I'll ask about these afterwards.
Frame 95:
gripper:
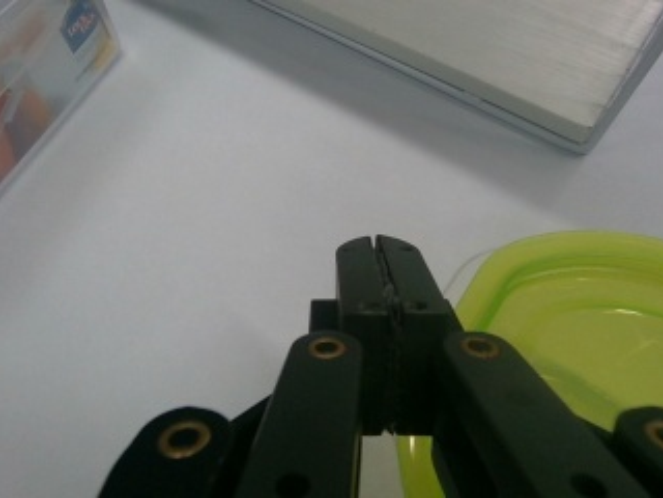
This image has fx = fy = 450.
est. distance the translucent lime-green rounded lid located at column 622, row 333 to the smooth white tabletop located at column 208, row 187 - 17.6 cm
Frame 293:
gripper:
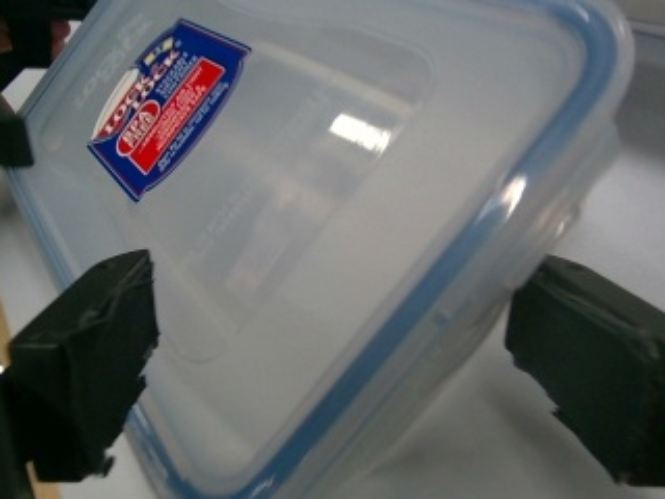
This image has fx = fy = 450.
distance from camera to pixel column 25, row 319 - 23.4 cm
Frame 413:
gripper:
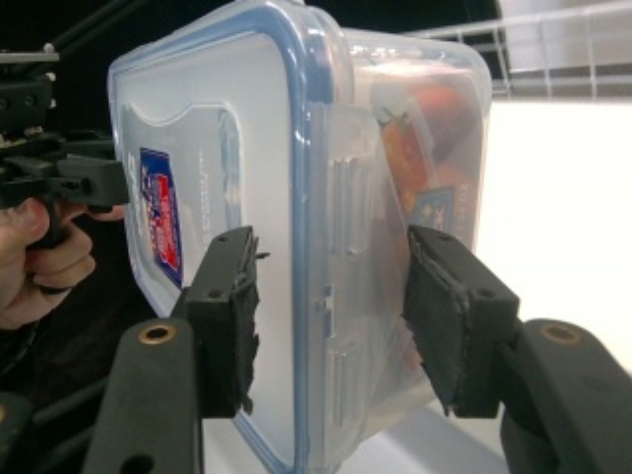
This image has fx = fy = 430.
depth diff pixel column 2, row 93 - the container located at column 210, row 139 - 10.1 cm
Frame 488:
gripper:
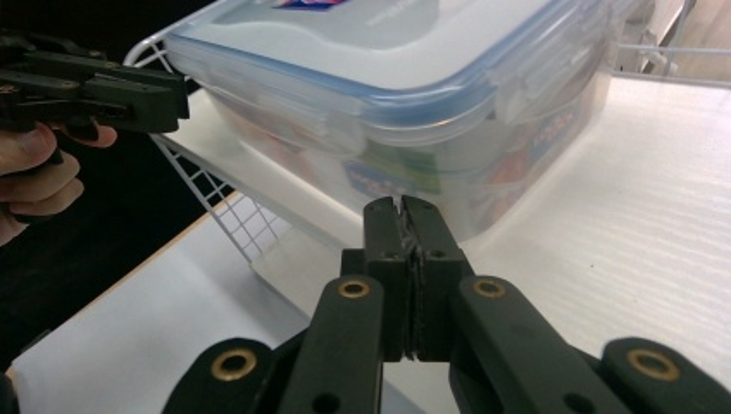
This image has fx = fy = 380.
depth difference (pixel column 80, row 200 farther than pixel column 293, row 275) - 66.8 cm
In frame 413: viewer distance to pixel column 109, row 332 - 126.0 cm
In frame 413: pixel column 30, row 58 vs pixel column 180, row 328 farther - Pixel column 30, row 58
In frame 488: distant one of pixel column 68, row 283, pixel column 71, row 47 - Pixel column 68, row 283
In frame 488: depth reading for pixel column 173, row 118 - 19.5 cm
